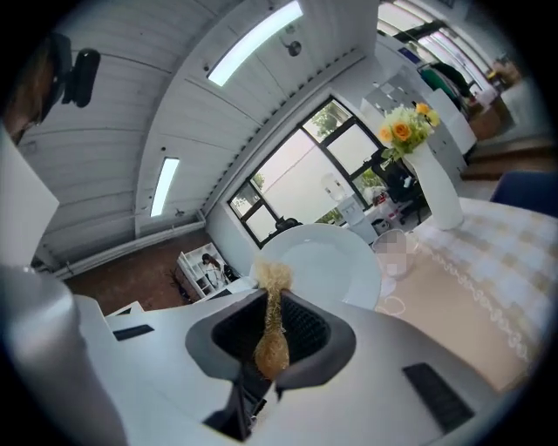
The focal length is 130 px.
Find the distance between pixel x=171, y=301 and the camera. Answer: The camera is 205.8cm from pixel x=171, y=301.
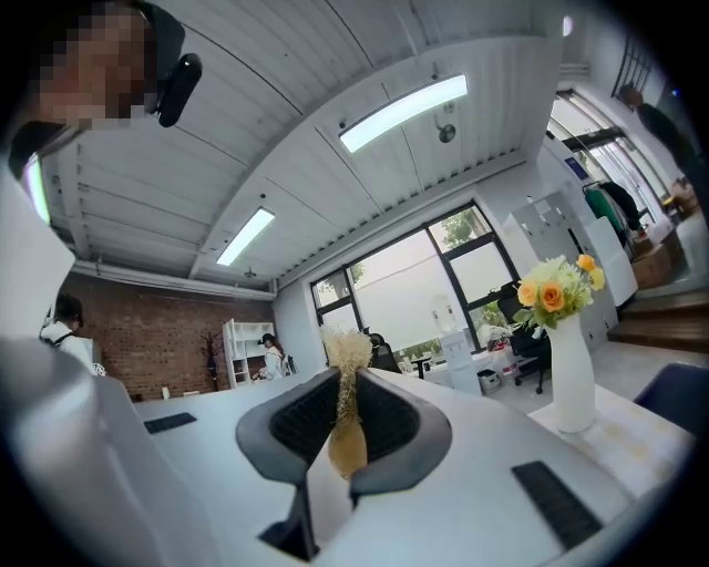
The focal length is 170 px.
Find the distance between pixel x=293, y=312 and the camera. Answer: The camera is 346.8cm from pixel x=293, y=312.
